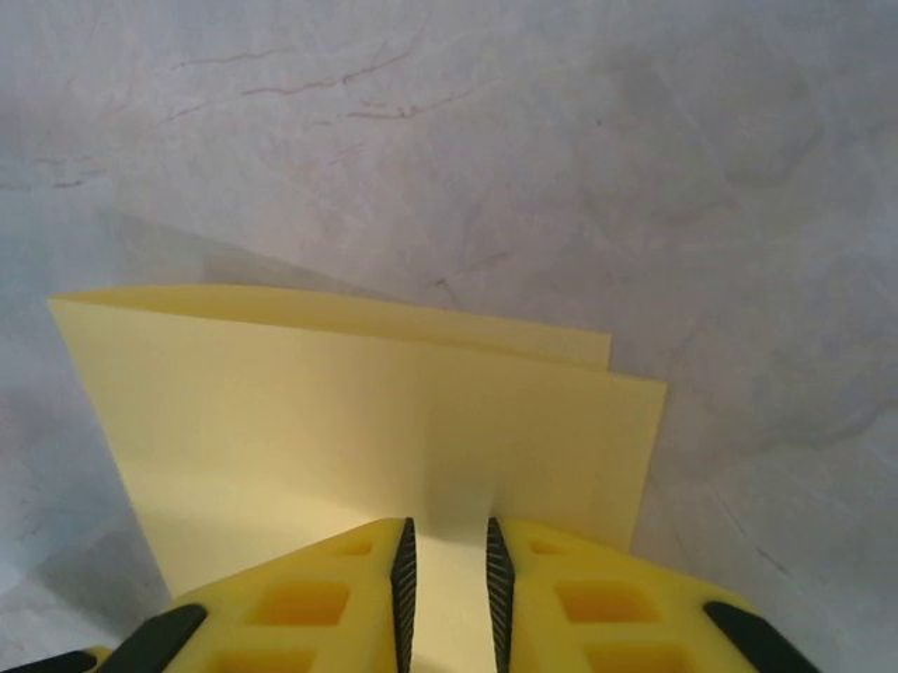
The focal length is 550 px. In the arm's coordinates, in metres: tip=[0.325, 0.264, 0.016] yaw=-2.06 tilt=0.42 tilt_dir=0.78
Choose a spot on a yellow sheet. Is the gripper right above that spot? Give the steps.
Yellow sheet: at (275, 419)
Where the gripper would land: (454, 541)
Error right in the picture ≈ -0.034 m
Error up in the picture ≈ 0.018 m
Picture right, in the arm's axes = (cos(yaw), sin(yaw)) = (cos(-2.06), sin(-2.06)) = (-0.470, -0.883)
Picture up, in the arm's axes = (-sin(yaw), cos(yaw)) = (0.883, -0.470)
Move = error right × picture right + error up × picture up = -0.034 × (-0.470, -0.883) + 0.018 × (0.883, -0.470) = (0.032, 0.022) m
New position = tip + move = (0.325, 0.264) + (0.032, 0.022) = (0.357, 0.286) m
Distance to move = √(0.032² + 0.022²) = 0.039 m
Lined up (within 0.02 m)? 0.039 ≥ 0.02, so no
